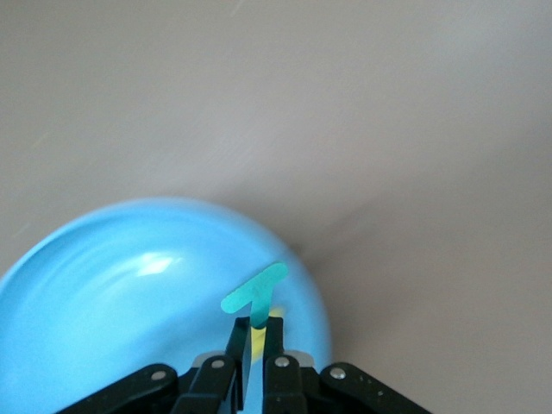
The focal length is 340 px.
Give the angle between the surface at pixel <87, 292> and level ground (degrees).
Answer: approximately 4 deg
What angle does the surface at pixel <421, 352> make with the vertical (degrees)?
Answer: approximately 90 deg
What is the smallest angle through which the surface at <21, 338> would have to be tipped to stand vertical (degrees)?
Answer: approximately 66 deg
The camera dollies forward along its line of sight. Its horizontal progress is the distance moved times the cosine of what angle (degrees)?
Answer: approximately 83 deg
